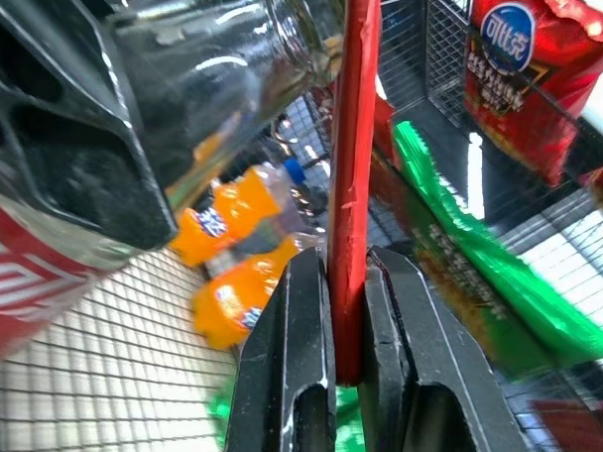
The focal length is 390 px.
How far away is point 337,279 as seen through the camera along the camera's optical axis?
73 mm

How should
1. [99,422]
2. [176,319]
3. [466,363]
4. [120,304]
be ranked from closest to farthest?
[466,363] < [99,422] < [120,304] < [176,319]

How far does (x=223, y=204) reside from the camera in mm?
415

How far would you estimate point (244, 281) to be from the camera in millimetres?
359

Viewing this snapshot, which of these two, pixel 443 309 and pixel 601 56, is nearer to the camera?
pixel 443 309

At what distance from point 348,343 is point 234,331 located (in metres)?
0.296

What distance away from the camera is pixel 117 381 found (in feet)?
0.735

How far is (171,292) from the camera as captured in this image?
0.347m

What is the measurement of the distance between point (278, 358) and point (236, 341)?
1.035ft

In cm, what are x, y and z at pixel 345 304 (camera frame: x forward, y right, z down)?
(7.4, 0.8, 1.5)

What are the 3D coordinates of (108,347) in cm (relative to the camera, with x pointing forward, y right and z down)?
(23.2, -11.6, 7.3)

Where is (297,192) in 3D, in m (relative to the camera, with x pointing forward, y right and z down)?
(0.435, -0.005, -0.037)

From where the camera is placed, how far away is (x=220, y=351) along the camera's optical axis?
37.3 cm

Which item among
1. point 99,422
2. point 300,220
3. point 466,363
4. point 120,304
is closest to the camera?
point 466,363

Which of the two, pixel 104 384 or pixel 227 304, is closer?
pixel 104 384

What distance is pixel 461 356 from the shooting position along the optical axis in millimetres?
63

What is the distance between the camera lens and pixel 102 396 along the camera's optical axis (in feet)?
0.675

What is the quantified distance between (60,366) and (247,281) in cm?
18.3

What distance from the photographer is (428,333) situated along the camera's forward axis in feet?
0.215

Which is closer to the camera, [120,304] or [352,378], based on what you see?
[352,378]

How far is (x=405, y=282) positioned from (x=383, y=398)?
0.077 feet

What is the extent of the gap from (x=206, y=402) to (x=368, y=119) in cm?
29.4

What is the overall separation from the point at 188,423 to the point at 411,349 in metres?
0.255
